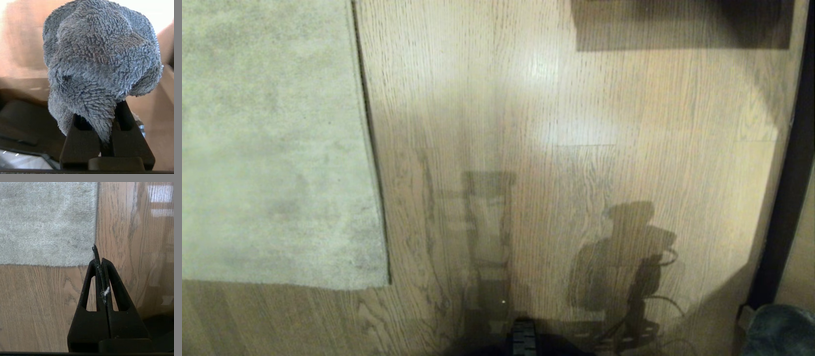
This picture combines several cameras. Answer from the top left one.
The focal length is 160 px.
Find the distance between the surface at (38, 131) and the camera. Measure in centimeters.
42.5 centimeters
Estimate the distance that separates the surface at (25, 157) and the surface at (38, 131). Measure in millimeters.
97 millimeters
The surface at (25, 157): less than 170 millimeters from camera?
no
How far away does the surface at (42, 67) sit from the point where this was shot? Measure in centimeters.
47.0 centimeters
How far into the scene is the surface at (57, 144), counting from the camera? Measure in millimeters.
403 millimeters
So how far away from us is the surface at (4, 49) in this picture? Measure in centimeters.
42.6 centimeters
